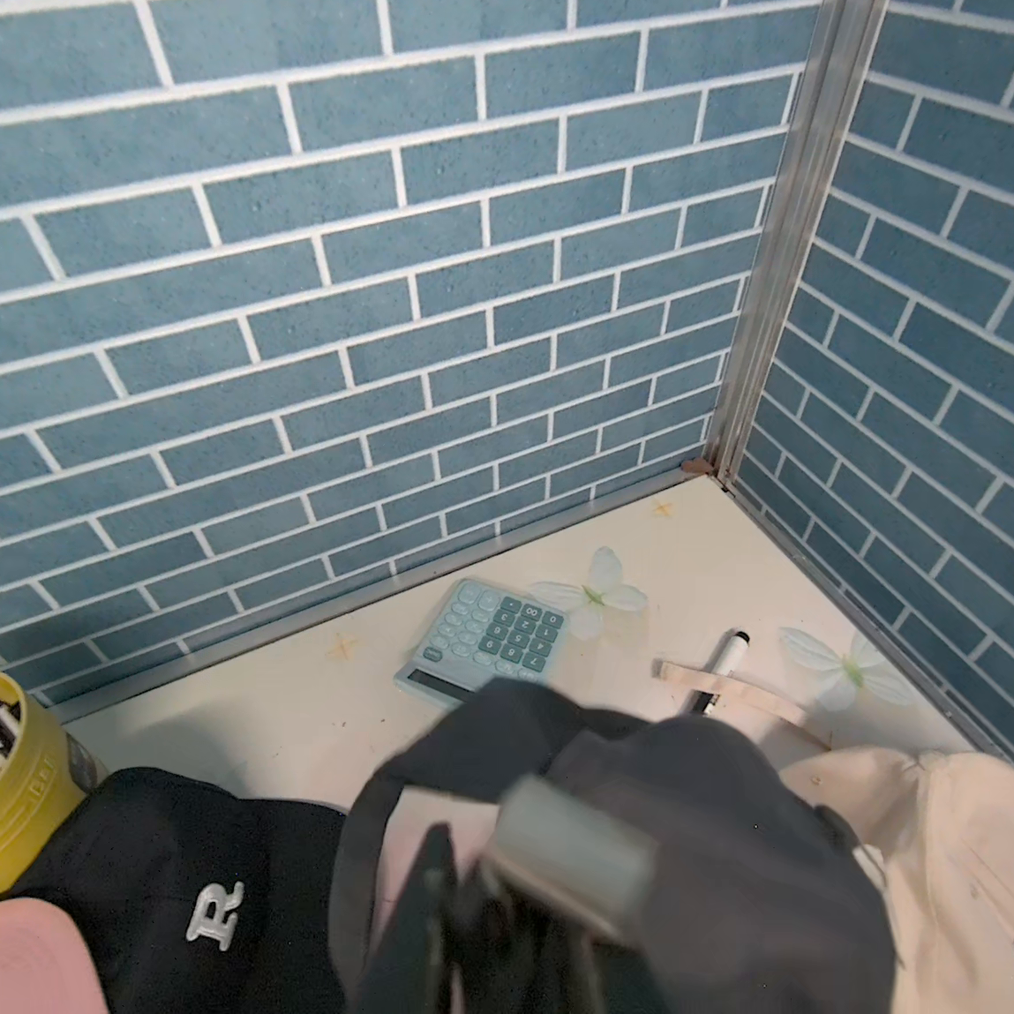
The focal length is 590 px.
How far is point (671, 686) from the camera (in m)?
0.554
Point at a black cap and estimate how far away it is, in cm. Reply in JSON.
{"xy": [184, 872], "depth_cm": 37.9}
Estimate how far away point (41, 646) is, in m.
0.528
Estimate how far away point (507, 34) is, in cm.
39.0
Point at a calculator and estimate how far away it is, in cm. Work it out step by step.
Location: (496, 633)
Endpoints: (430, 627), (546, 677)
Apparent size = √((546 - 430)² + (677 - 627)²) = 126 px
Physical size ≈ 12.1 cm
Depth = focal length × physical size / apparent size = 590 × 12.1 / 126 = 56.7 cm
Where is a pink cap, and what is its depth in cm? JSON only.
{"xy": [8, 960], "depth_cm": 34.8}
